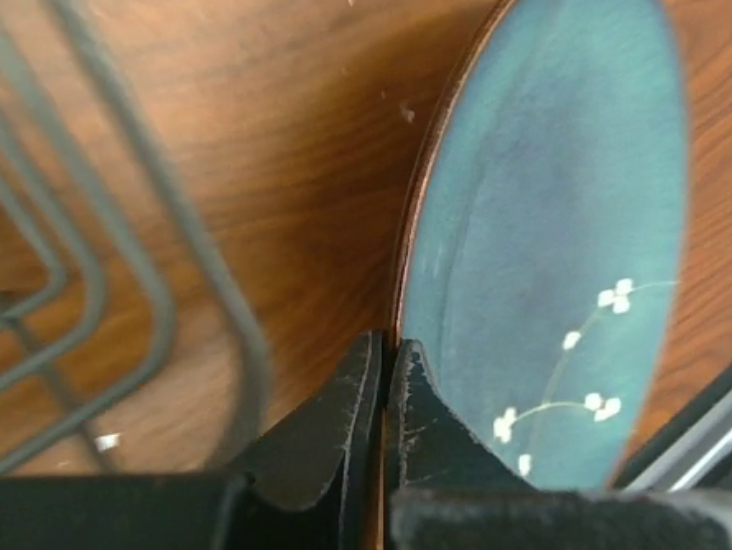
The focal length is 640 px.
> Please give distance of the spot at pixel (699, 50) from the spot at pixel (301, 107). Report lengths in centimeters.
20.7 cm
> Need the farther of the spot at pixel (699, 50) and the spot at pixel (356, 321) from the camera.
The spot at pixel (699, 50)
> Quick sanity check: the spot at pixel (579, 186) more than 10 cm out from the camera? Write 1 for yes and 0 for no.
1
> I want to know how far the spot at pixel (213, 422) is from the camera. Report lengths in centimeters.
21.4 cm
> How far does the camera sit from the spot at pixel (589, 316) in centimeters?
22.4 cm
> Estimate how far from the lens the spot at pixel (301, 107) is. Report lengths in centimeters.
20.6 cm
